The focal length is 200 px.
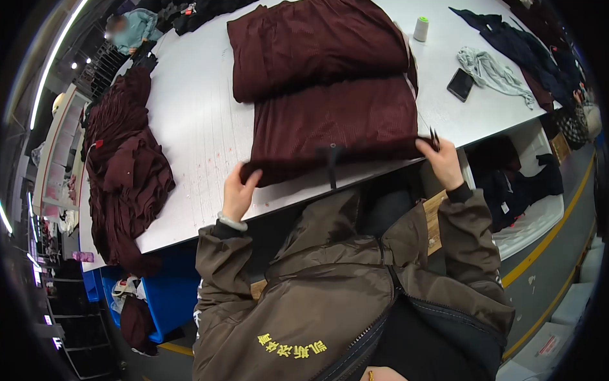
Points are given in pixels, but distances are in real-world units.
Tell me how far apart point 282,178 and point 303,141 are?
0.389 ft

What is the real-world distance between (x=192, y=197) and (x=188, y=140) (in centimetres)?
22.6

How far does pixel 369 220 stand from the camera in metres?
0.549

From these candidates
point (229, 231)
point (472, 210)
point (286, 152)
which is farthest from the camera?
point (286, 152)

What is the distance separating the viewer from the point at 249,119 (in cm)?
56.2

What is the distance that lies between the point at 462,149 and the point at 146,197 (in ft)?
3.854

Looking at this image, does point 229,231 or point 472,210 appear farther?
point 229,231

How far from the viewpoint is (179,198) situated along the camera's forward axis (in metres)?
0.563

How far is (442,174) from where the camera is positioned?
306 millimetres

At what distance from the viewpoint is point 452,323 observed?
0.470 feet

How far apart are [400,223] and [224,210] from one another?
0.436 metres

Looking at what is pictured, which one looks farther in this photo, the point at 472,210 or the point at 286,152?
the point at 286,152

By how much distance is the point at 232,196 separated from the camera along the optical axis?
37.2 centimetres

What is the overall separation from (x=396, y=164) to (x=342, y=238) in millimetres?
220

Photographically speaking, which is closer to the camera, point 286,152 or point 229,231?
point 229,231

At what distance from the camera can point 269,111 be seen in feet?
1.735

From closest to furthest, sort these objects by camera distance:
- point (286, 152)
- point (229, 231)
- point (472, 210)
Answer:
point (472, 210)
point (229, 231)
point (286, 152)

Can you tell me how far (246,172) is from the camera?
37.6 cm

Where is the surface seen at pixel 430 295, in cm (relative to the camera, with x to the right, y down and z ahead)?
(16.7, 13.9, 19.8)

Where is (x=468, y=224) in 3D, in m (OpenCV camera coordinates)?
(0.299, 0.061, 0.267)

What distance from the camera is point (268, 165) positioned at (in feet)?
1.216

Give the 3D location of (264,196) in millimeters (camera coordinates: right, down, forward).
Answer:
(-99, 14, 491)

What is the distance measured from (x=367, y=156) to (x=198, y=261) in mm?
419
